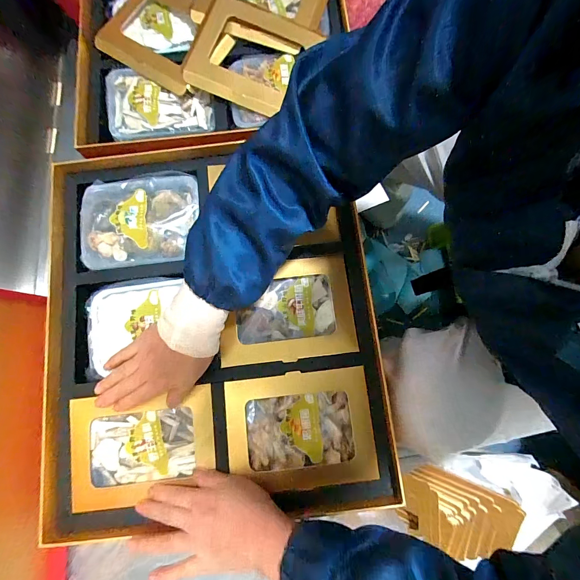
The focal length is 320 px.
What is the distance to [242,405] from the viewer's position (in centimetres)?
38.9

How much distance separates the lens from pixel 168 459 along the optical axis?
39.2cm

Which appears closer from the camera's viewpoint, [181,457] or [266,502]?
[266,502]

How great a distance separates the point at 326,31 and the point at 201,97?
0.722 feet

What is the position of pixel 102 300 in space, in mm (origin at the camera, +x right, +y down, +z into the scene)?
(-250, 14, 419)

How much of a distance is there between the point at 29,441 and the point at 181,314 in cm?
47.1

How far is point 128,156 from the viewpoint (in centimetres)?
44.4

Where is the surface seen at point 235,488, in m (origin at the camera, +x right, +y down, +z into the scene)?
(-0.060, 0.220, 0.348)

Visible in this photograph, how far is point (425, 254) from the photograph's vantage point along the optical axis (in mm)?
860

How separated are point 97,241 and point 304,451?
384 millimetres

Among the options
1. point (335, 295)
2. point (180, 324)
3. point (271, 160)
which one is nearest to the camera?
point (271, 160)

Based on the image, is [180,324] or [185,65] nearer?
[180,324]

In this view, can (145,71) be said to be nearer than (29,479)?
Yes

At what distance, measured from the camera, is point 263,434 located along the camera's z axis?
0.379m

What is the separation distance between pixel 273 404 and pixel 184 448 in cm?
12.6

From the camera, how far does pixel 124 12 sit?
1.686ft

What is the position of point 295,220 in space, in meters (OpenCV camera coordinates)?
(0.005, -0.068, 0.312)

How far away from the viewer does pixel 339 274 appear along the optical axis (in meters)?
0.422

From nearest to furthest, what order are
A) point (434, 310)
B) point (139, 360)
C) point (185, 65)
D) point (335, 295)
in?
point (139, 360) → point (335, 295) → point (185, 65) → point (434, 310)

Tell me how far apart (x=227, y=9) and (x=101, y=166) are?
300 millimetres

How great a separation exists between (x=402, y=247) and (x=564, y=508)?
0.614m

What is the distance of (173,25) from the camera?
0.500 m

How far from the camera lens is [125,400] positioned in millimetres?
381
